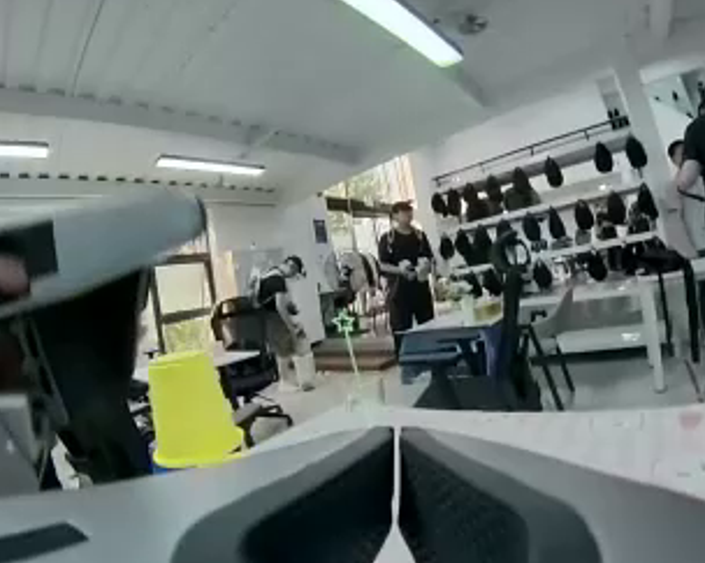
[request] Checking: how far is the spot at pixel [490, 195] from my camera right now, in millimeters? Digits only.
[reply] 2950
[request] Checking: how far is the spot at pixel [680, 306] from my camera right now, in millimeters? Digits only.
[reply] 1653
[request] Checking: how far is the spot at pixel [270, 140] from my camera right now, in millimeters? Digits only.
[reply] 3647
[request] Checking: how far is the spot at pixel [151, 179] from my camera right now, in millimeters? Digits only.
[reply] 4298
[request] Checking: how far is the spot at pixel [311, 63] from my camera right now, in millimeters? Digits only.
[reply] 2557
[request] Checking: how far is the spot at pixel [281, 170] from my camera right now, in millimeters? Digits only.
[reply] 4622
